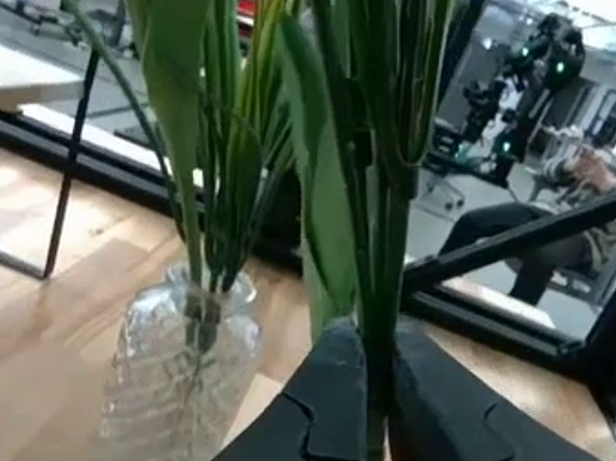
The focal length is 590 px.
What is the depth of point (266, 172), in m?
0.216
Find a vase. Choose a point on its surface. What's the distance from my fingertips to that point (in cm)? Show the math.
Where the fingertips would meet: pixel (380, 353), depth ~ 11.0 cm
Vase: pixel (186, 354), depth ~ 22.0 cm
Forward = object depth - fingertip depth = 22.0 - 11.0 = 11.0 cm
Right of the fingertips ~ -6.2 cm
Down from the fingertips ~ 2.0 cm
Straight-line distance = sqrt(forward**2 + right**2 + down**2) = sqrt(11.0**2 + (-6.2)**2 + 2.0**2) = 12.8 cm
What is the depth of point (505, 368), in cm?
57.8
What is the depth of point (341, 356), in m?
0.089
